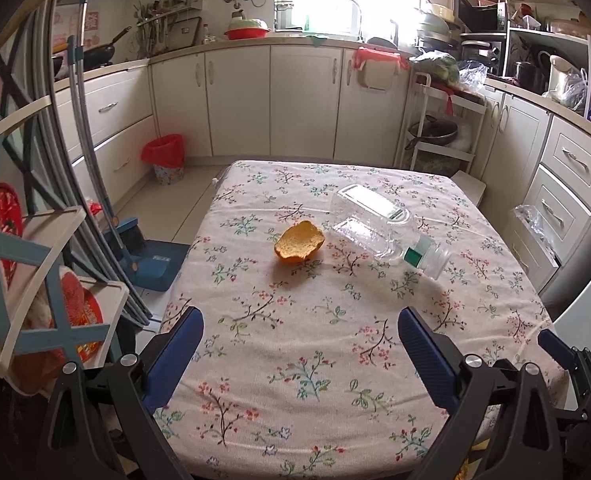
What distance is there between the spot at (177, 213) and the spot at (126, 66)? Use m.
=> 0.887 meters
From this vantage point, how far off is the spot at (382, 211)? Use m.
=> 0.269 meters
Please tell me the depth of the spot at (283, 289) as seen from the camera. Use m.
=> 0.251 meters
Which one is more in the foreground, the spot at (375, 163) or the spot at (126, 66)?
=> the spot at (126, 66)
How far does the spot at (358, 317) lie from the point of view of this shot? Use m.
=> 0.226 meters
